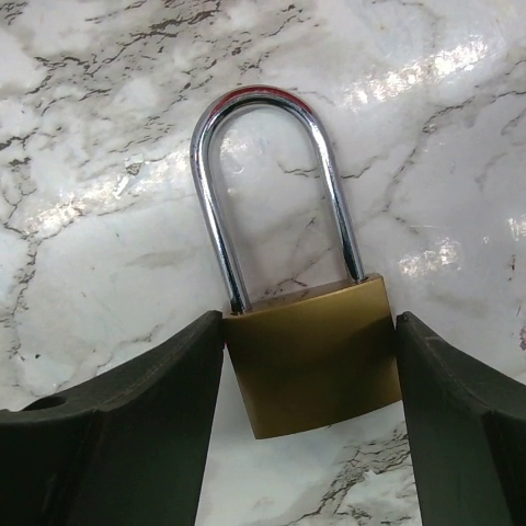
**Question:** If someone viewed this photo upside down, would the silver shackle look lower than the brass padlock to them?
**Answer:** Yes.

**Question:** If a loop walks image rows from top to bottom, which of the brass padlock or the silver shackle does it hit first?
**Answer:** The silver shackle.

